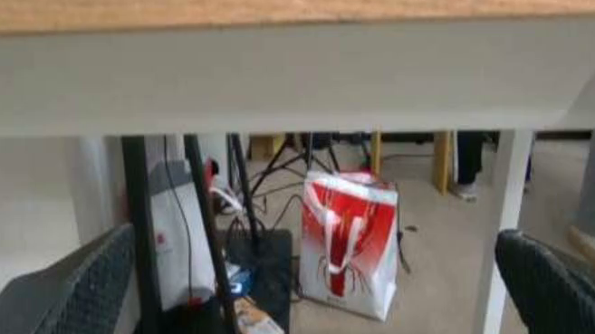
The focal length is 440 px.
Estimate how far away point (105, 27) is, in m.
0.13
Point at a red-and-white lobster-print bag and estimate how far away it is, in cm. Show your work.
Location: (348, 269)
Endpoints: (302, 243), (397, 247)
Apparent size = sqrt((397 - 302)**2 + (247 - 243)**2) = 95 px
Actual size ~ 29.2 cm
Distance from the camera = focal length * actual size / apparent size = 440 * 29.2 / 95 = 135.2 cm
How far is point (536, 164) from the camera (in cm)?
254.7
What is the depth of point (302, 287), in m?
1.45
